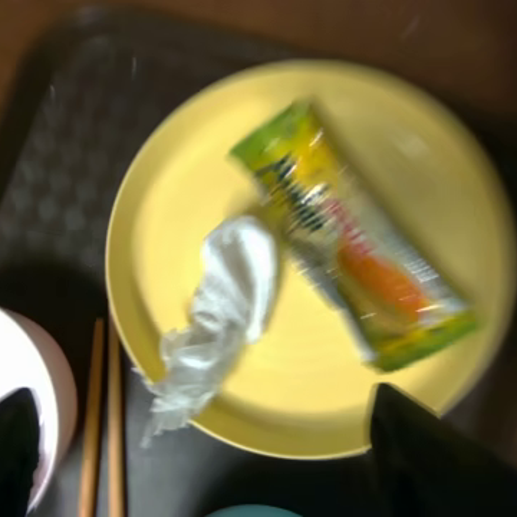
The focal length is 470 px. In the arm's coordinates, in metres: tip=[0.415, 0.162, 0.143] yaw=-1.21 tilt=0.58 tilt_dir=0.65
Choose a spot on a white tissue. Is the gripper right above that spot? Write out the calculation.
White tissue: pixel (233, 296)
Where the gripper would land: (248, 360)
Error right in the picture ≈ -0.004 m
Error up in the picture ≈ 0.031 m
Picture right, in the arm's axes = (cos(yaw), sin(yaw)) = (cos(-1.21), sin(-1.21)) = (0.353, -0.936)
Picture up, in the arm's axes = (-sin(yaw), cos(yaw)) = (0.936, 0.353)
Move = error right * picture right + error up * picture up = -0.004 * (0.353, -0.936) + 0.031 * (0.936, 0.353) = (0.028, 0.015) m
Target = tip + move = (0.415, 0.162) + (0.028, 0.015) = (0.443, 0.177) m
Length of the move = sqrt(0.028^2 + 0.015^2) = 0.032 m
Lined up (within 0.02 m)? 0.032 >= 0.02, so no
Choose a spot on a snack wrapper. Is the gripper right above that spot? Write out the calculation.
Snack wrapper: pixel (369, 272)
Where the gripper would land: (248, 360)
Error right in the picture ≈ 0.059 m
Error up in the picture ≈ 0.044 m
Picture right, in the arm's axes = (cos(yaw), sin(yaw)) = (cos(-1.21), sin(-1.21)) = (0.353, -0.936)
Picture up, in the arm's axes = (-sin(yaw), cos(yaw)) = (0.936, 0.353)
Move = error right * picture right + error up * picture up = 0.059 * (0.353, -0.936) + 0.044 * (0.936, 0.353) = (0.062, -0.040) m
Target = tip + move = (0.415, 0.162) + (0.062, -0.040) = (0.477, 0.122) m
Length of the move = sqrt(0.062^2 + (-0.040)^2) = 0.074 m
Lined up (within 0.02 m)? 0.074 >= 0.02, so no
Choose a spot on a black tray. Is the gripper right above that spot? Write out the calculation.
Black tray: pixel (121, 63)
Where the gripper would land: (248, 360)
Error right in the picture ≈ -0.070 m
Error up in the picture ≈ 0.164 m
Picture right, in the arm's axes = (cos(yaw), sin(yaw)) = (cos(-1.21), sin(-1.21)) = (0.353, -0.936)
Picture up, in the arm's axes = (-sin(yaw), cos(yaw)) = (0.936, 0.353)
Move = error right * picture right + error up * picture up = -0.070 * (0.353, -0.936) + 0.164 * (0.936, 0.353) = (0.129, 0.123) m
Target = tip + move = (0.415, 0.162) + (0.129, 0.123) = (0.544, 0.285) m
Length of the move = sqrt(0.129^2 + 0.123^2) = 0.178 m
Lined up (within 0.02 m)? 0.178 >= 0.02, so no
